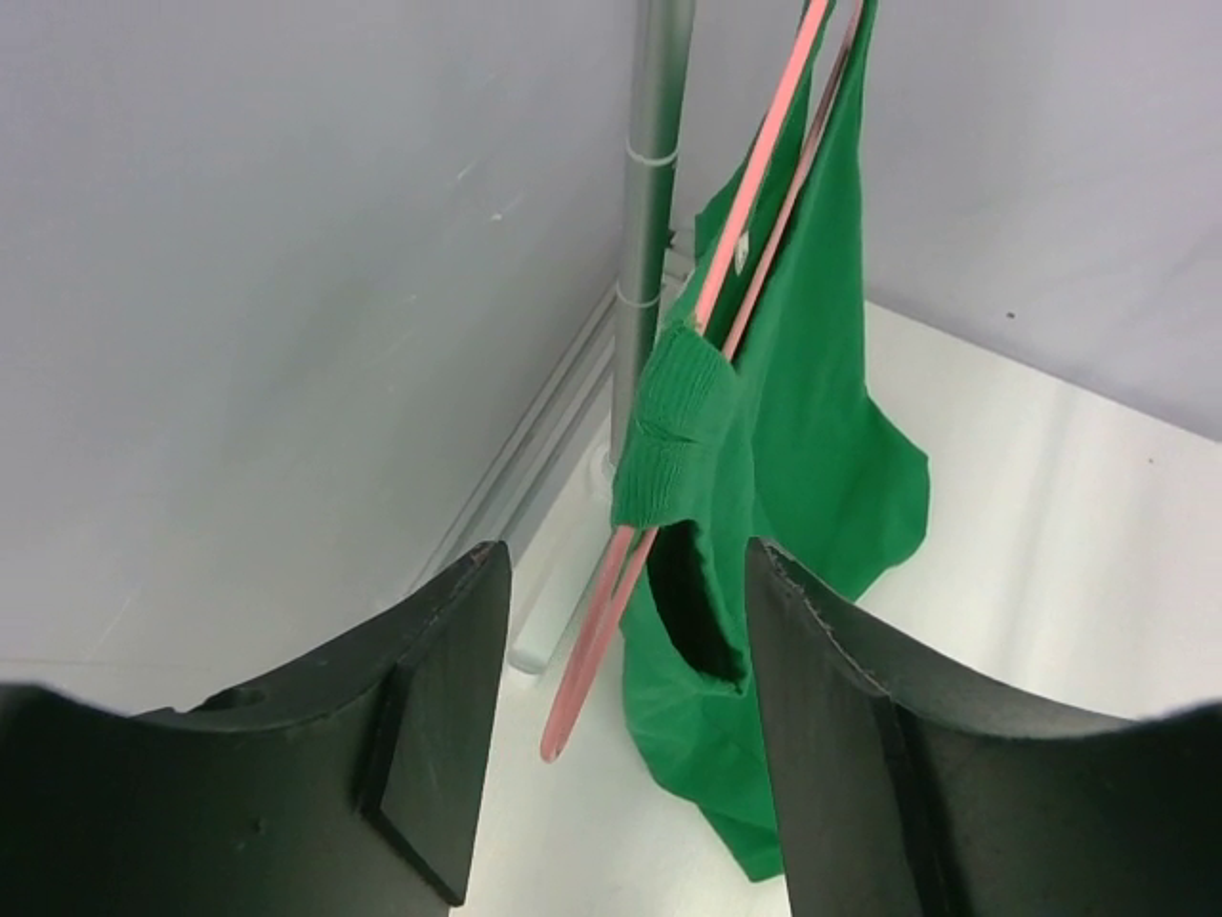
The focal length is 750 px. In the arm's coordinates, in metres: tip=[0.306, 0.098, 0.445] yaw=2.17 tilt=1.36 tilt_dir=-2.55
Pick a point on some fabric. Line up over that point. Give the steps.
Fabric: pixel (774, 447)
Where the gripper would land: (610, 770)
Gap right in the image ≈ 0.113 m
Gap up in the image ≈ 0.200 m
Image right, in the arm's axes = (cos(yaw), sin(yaw)) = (cos(2.17), sin(2.17)) = (-0.564, 0.826)
Image up, in the arm's axes = (-sin(yaw), cos(yaw)) = (-0.826, -0.564)
Move = gap right × image right + gap up × image up = 0.113 × (-0.564, 0.826) + 0.200 × (-0.826, -0.564) = (-0.229, -0.019) m
Target = tip + move = (0.306, 0.098) + (-0.229, -0.019) = (0.077, 0.079) m
Distance to move = √((-0.229)² + (-0.019)²) = 0.230 m
Lined up before moving (within 0.02 m)? 0.230 ≥ 0.02, so no
